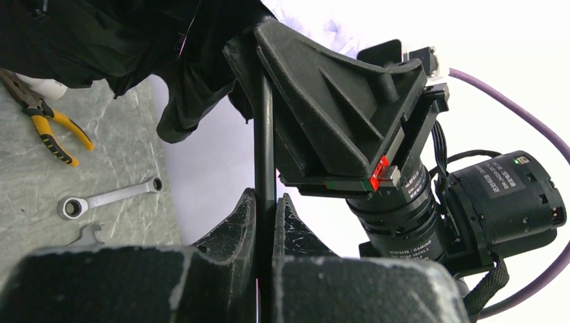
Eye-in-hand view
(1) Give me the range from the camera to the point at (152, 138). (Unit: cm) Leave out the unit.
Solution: 64.2
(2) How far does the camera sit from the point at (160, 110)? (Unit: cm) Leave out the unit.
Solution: 69.4
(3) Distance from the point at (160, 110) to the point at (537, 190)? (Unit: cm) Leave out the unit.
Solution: 70.2
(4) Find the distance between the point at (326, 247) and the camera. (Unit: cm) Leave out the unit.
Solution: 8.0
